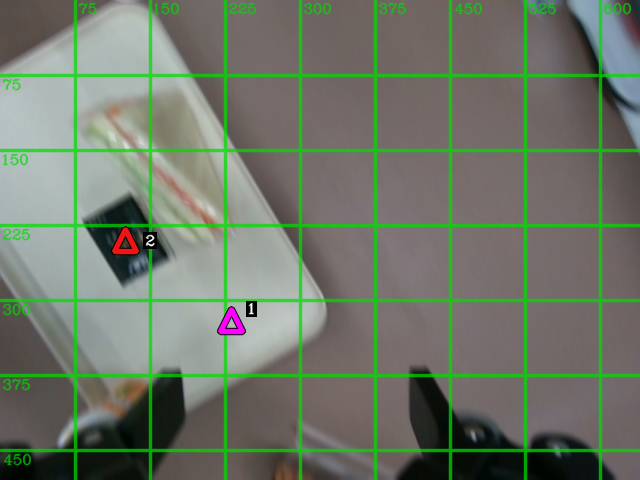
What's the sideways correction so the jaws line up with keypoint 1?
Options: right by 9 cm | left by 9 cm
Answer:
left by 9 cm
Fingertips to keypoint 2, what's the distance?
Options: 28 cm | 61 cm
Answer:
28 cm
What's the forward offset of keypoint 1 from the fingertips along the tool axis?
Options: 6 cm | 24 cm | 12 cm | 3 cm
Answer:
24 cm
